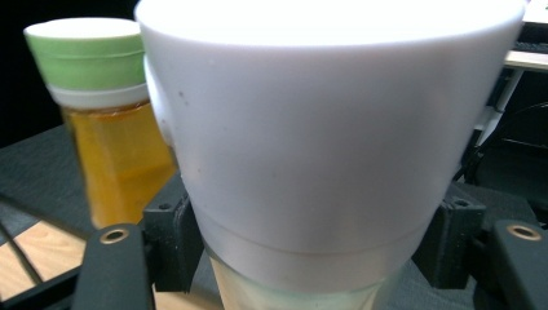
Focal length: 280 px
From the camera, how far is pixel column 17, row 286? 33.9 cm
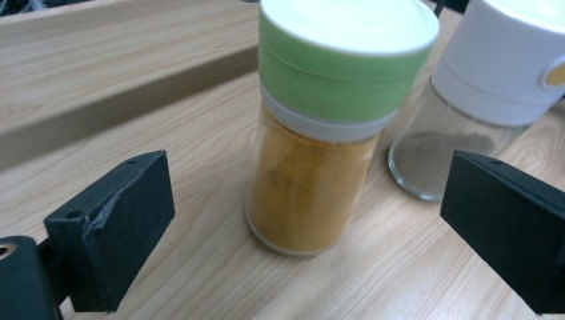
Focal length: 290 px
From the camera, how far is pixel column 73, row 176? 18.4 cm
